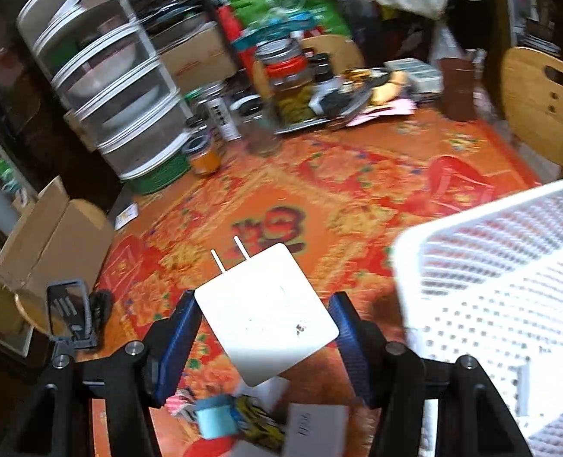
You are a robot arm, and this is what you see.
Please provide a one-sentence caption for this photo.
Two black gripper fingers extend over a cluttered table with a colourful patterned surface.
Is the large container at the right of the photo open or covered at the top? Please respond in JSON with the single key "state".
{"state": "open"}
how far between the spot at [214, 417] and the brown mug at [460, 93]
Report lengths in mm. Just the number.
635
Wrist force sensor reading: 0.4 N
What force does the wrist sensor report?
0.4 N
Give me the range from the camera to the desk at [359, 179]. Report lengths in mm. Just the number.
406
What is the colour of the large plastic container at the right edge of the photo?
White
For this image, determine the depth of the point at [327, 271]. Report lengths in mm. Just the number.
322
